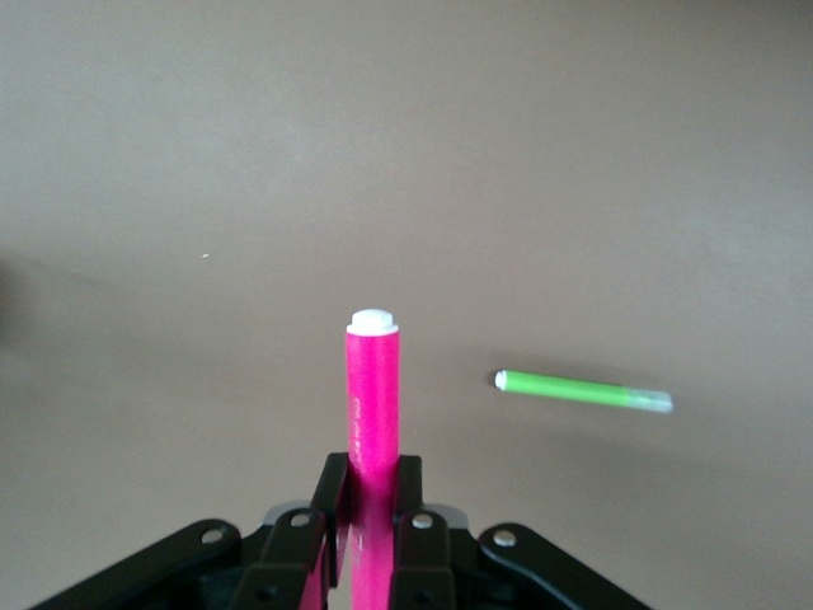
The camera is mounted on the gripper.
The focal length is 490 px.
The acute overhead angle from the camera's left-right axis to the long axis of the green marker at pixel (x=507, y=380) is 8 deg.
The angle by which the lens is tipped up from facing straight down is 8 deg.
